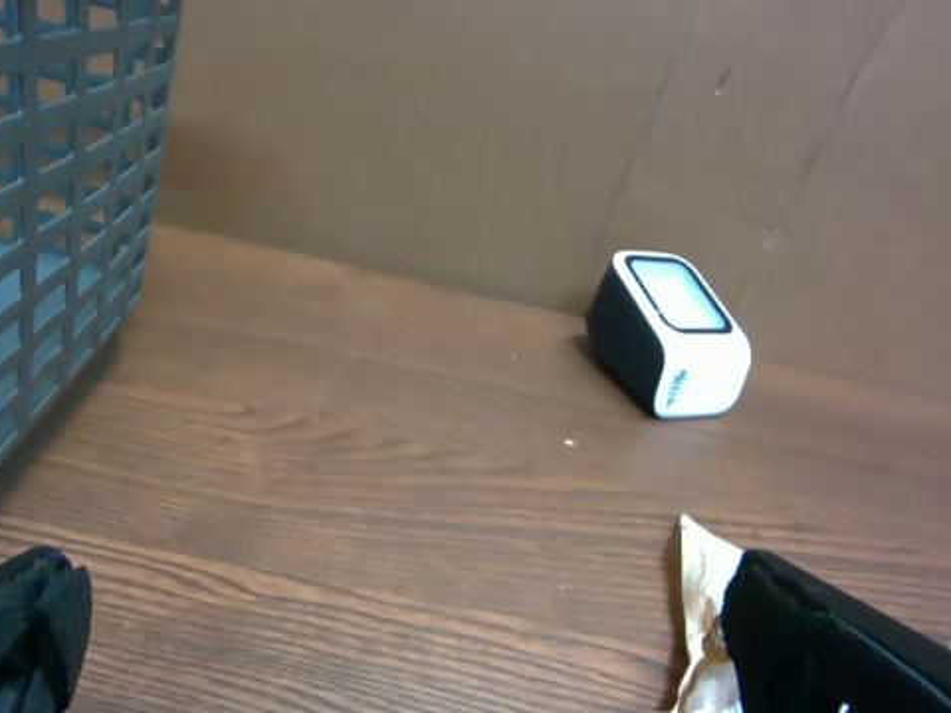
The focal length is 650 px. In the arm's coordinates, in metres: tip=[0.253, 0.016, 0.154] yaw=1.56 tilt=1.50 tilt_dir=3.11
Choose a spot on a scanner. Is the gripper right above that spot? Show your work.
Scanner: at (670, 331)
Spot straight below the gripper: below the picture
Gap right in the picture: about 0.237 m
Gap up in the picture: about 0.353 m
Picture right, in the arm's axes = (cos(yaw), sin(yaw)) = (cos(1.56), sin(1.56)) = (0.011, 1.000)
Picture up, in the arm's axes = (-sin(yaw), cos(yaw)) = (-1.000, 0.011)
Move = gap right * picture right + gap up * picture up = 0.237 * (0.011, 1.000) + 0.353 * (-1.000, 0.011) = (-0.350, 0.241) m
New position = tip + move = (0.253, 0.016) + (-0.350, 0.241) = (-0.097, 0.257) m
Distance to move = sqrt((-0.350)^2 + 0.241^2) = 0.425 m
Lined up (within 0.02 m)? 0.425 >= 0.02, so no
